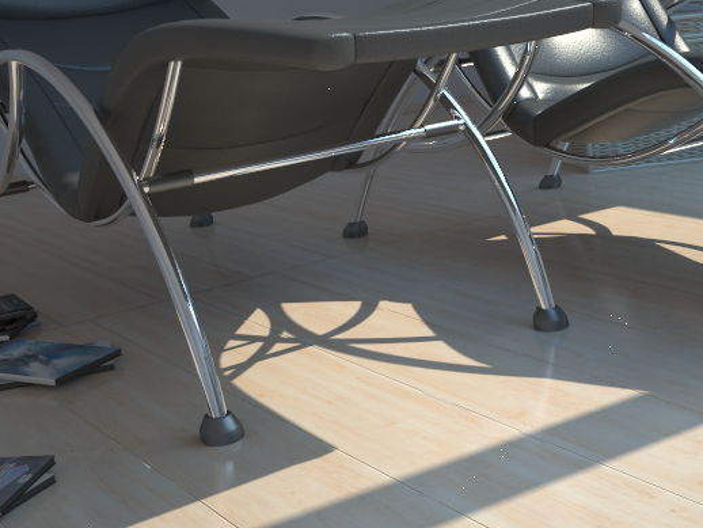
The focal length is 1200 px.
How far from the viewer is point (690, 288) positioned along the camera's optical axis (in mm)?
2665

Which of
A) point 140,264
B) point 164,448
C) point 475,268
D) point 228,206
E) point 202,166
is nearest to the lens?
point 164,448

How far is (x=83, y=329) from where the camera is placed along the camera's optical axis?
293 cm

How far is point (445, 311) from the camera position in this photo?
272 cm

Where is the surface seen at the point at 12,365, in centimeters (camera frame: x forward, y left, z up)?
(262, 70, -21)

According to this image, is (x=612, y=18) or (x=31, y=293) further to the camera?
(x=31, y=293)

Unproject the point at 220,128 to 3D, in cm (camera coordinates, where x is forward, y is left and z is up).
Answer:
(250, 27, 28)

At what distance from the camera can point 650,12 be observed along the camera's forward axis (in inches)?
127

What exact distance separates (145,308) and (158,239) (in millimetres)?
883

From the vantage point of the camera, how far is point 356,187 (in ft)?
14.1

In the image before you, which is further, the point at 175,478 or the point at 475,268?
the point at 475,268

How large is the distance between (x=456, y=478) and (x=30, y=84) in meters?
1.62

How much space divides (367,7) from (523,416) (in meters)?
4.17

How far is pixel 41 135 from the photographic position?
112 inches

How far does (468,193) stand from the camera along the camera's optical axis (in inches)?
157

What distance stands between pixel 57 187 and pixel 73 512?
3.27ft

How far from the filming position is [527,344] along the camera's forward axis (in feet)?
7.98

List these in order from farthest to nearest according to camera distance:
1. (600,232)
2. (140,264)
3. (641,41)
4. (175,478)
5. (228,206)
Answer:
(140,264)
(600,232)
(228,206)
(641,41)
(175,478)

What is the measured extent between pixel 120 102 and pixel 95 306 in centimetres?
93

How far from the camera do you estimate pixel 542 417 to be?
6.74ft

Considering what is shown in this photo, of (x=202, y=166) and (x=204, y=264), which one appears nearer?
(x=202, y=166)

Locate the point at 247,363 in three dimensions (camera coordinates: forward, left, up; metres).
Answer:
(2.54, 0.21, -0.20)

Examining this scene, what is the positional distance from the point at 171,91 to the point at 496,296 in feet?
3.21
